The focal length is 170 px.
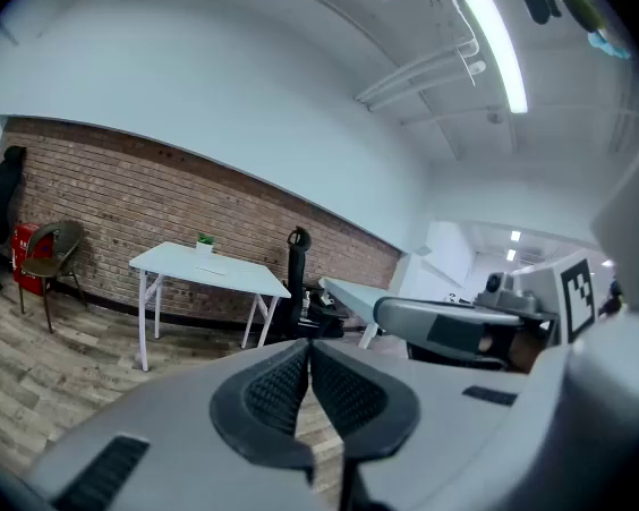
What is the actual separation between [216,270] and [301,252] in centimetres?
54.8

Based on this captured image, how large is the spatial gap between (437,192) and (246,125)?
2958 mm

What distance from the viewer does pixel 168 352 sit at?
89.9cm

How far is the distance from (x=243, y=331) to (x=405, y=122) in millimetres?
3347

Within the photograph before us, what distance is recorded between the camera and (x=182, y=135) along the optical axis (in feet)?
2.851

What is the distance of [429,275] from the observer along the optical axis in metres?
3.586

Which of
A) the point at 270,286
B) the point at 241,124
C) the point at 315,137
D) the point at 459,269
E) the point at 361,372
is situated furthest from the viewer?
the point at 459,269

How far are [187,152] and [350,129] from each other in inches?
63.15

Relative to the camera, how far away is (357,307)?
4.796 ft

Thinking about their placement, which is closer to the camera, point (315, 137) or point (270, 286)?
point (270, 286)

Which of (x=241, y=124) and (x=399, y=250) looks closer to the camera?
(x=241, y=124)

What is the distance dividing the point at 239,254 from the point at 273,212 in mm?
493

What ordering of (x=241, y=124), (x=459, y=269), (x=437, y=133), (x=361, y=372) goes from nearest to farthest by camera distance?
1. (x=361, y=372)
2. (x=241, y=124)
3. (x=437, y=133)
4. (x=459, y=269)

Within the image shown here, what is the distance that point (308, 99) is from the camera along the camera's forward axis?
129.3cm

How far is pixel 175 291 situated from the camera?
1186 millimetres

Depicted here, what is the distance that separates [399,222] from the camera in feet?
7.740

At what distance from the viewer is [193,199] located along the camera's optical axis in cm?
112.9

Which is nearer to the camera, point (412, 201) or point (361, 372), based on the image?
point (361, 372)

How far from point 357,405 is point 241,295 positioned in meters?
1.679

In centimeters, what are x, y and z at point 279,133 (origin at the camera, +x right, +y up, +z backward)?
(-33.0, 104.4, -124.8)

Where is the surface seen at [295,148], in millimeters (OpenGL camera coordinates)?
(-206, 942, -1356)

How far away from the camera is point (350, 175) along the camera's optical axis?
172.8cm

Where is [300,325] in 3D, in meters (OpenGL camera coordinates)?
(-0.142, -0.548, -1.269)
